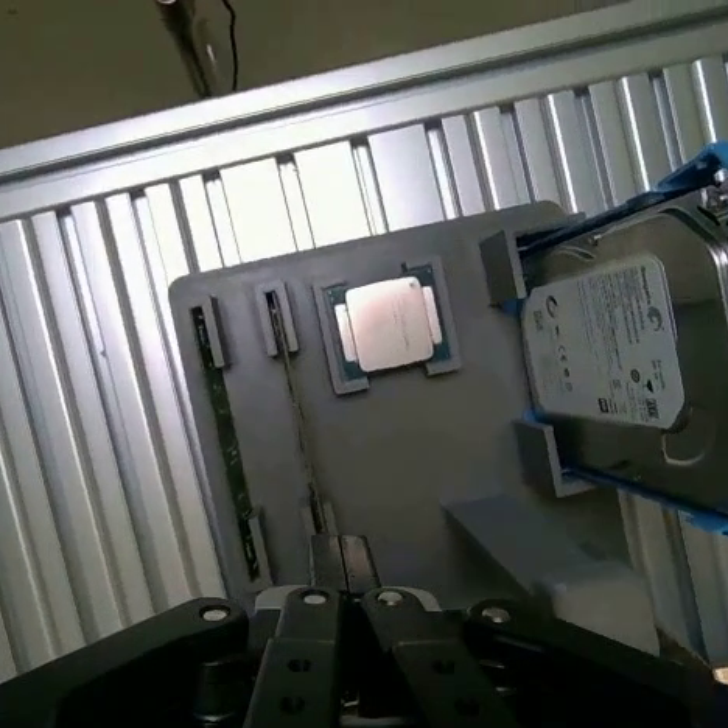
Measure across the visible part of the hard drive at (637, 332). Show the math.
True size ~ 9.9 cm
Opposite edges: (619, 222), (666, 498)
Size in pixels = sqrt((666 - 619)**2 + (498 - 222)**2) = 280 px
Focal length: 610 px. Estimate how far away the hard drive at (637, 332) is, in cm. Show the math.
Depth = focal length * true size / size in pixels = 610 * 9.9 / 280 = 21.6 cm
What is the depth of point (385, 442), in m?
0.317
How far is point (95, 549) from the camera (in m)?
0.327
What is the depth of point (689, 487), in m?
0.202
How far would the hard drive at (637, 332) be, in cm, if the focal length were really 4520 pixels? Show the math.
Depth = focal length * true size / size in pixels = 4520 * 9.9 / 280 = 159.8 cm
